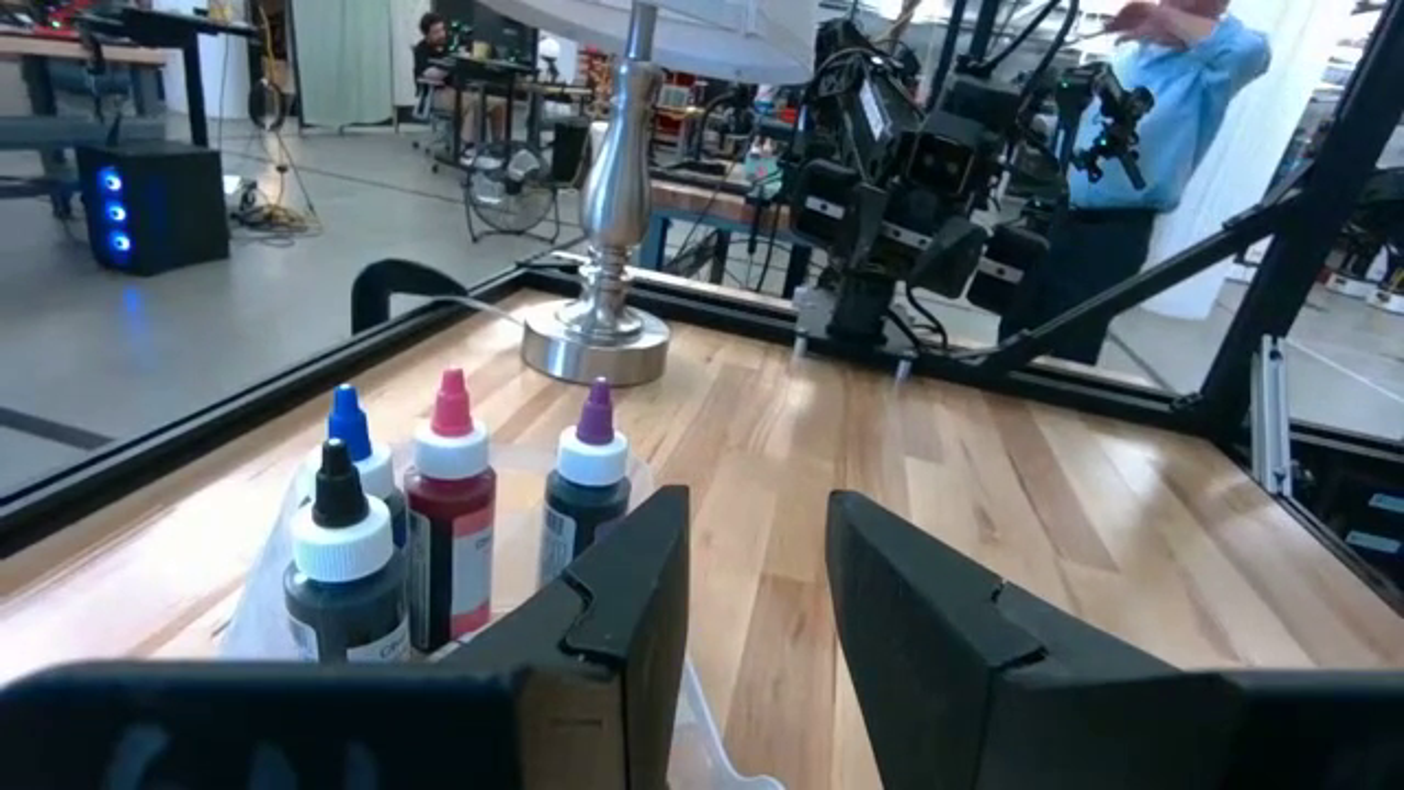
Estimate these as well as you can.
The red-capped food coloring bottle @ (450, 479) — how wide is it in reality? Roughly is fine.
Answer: roughly 3 cm
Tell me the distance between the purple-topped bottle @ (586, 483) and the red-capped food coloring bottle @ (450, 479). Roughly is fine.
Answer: roughly 5 cm
